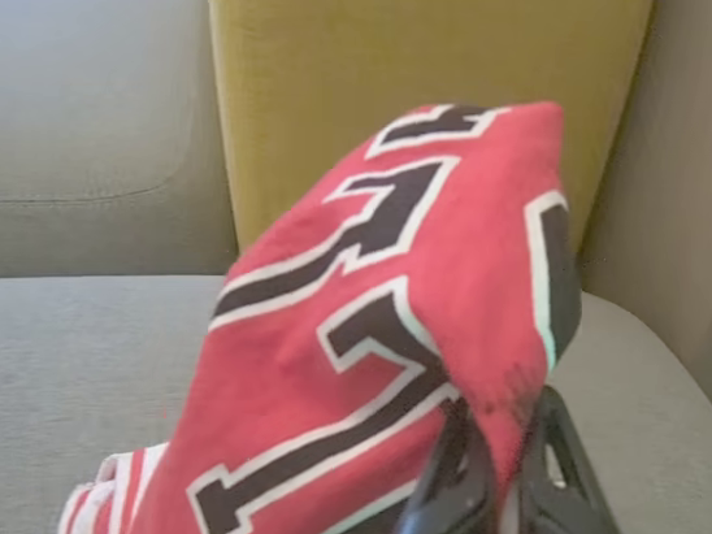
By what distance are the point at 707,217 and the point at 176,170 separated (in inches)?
17.32

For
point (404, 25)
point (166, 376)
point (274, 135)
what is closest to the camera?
point (166, 376)

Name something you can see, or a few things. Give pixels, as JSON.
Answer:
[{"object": "garment", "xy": [343, 356]}]

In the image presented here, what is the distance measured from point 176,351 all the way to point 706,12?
40.3 cm

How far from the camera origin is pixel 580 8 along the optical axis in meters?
0.446

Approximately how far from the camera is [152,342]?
0.365 meters

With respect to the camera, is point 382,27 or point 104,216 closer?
point 382,27

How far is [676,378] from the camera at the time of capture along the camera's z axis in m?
0.391

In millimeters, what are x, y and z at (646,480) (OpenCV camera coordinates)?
(153, 113, 309)

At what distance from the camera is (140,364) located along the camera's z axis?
13.72 inches

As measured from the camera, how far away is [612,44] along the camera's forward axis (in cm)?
46.3

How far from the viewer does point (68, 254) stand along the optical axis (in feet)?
1.849

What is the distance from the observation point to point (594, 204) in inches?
22.12

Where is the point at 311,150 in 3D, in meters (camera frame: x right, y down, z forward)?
(-0.029, -0.083, 0.496)

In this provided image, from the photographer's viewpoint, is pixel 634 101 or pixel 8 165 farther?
pixel 8 165

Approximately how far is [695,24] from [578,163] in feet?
0.443

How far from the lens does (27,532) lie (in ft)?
0.865

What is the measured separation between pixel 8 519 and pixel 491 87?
383mm
